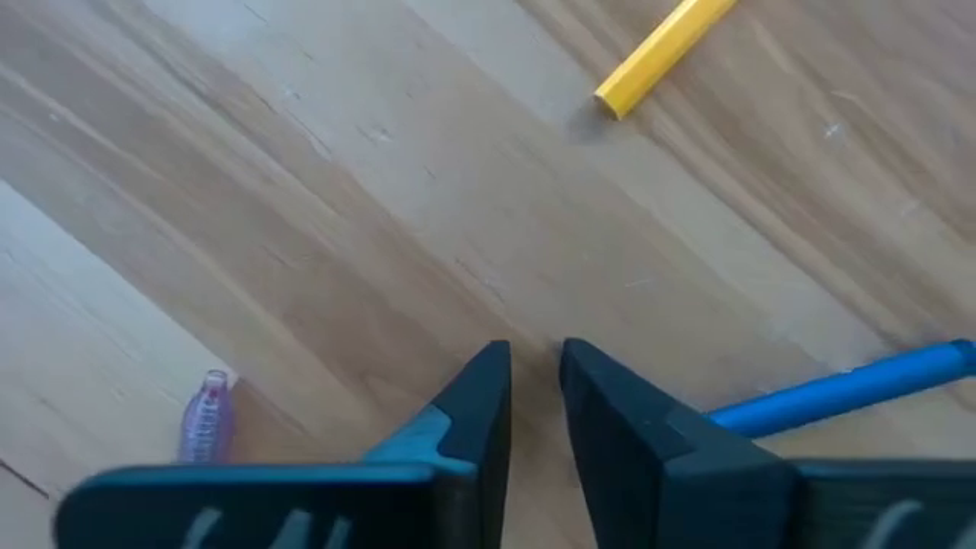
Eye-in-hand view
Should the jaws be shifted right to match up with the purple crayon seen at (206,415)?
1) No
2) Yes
1) No
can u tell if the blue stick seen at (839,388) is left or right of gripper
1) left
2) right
2) right
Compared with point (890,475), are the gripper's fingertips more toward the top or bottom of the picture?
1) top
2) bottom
1) top
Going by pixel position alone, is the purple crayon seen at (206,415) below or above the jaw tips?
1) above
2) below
2) below
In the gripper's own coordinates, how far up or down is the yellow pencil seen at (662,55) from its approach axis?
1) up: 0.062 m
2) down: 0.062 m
1) up: 0.062 m
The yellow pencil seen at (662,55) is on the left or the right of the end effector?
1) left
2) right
2) right
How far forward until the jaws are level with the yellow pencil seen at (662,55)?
0.007 m
